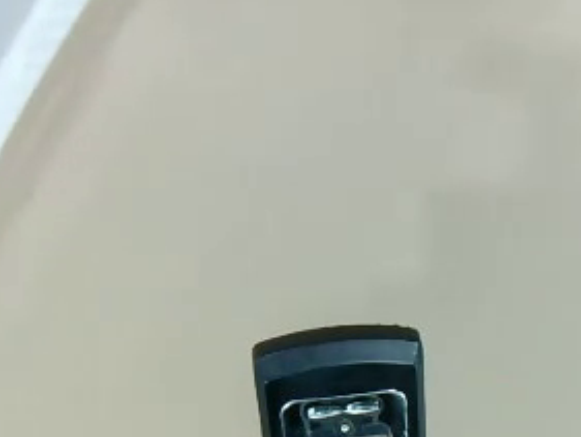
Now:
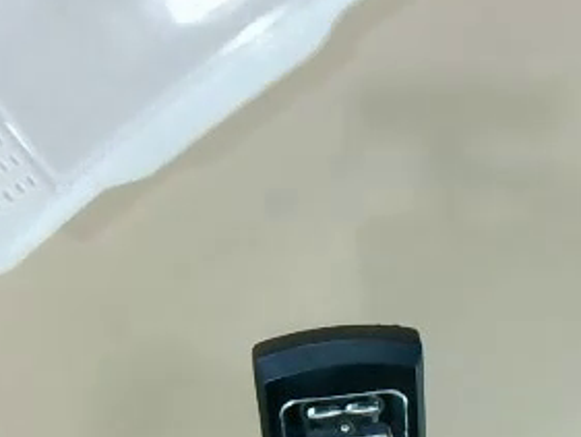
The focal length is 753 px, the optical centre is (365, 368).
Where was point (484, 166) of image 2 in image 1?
[255, 111]
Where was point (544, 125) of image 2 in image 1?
[293, 55]
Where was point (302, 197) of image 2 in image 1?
[118, 194]
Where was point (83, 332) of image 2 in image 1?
[2, 361]
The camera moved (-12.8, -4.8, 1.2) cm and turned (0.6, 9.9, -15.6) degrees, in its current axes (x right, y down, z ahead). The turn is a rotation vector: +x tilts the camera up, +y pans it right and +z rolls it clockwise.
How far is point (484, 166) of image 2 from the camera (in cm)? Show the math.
Same point in image 1: (255, 111)
Lens distortion: too large to triangulate
Depth by eye ≈ 32.0 cm
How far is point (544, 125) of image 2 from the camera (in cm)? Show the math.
Same point in image 1: (293, 55)
Lens distortion: too large to triangulate
Depth by eye ≈ 31.3 cm
